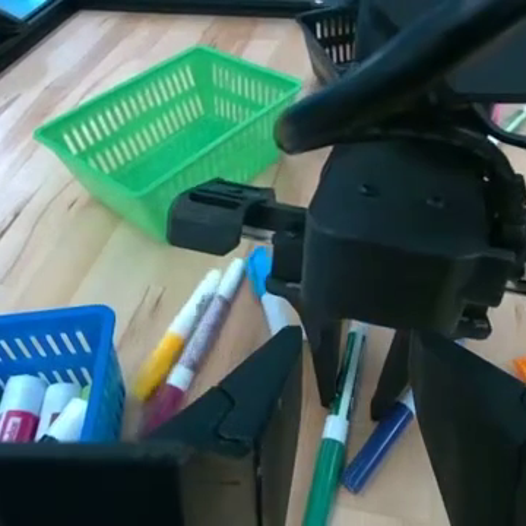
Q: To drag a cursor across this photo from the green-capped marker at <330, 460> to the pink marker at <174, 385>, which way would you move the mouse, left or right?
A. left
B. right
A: A.
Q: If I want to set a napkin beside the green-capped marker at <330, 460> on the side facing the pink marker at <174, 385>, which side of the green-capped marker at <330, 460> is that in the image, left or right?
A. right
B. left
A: B.
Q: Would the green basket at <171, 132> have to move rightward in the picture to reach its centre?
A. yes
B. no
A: A.
